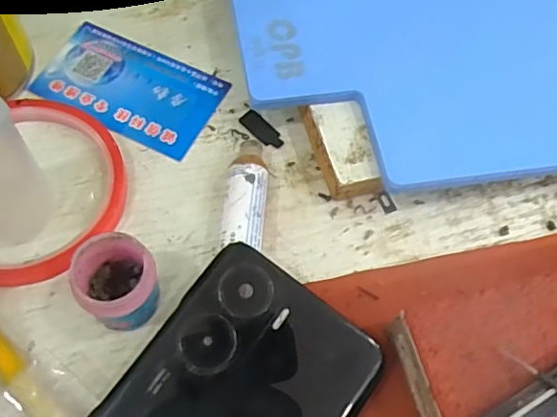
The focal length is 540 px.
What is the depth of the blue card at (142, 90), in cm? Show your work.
Endpoints: (58, 54), (206, 124)
Real span ≈ 8.3 cm
Span in pixels = √((206 − 58)² + (124 − 54)²) = 164 px
Distance from the camera = focal length × real span / span in pixels = 540 × 8.3 / 164 = 27.3 cm
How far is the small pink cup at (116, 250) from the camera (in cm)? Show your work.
Endpoints: (114, 232), (114, 329)
Real span ≈ 3.8 cm
Span in pixels = 329 − 232 = 97 px
Distance from the camera = focal length × real span / span in pixels = 540 × 3.8 / 97 = 21.2 cm
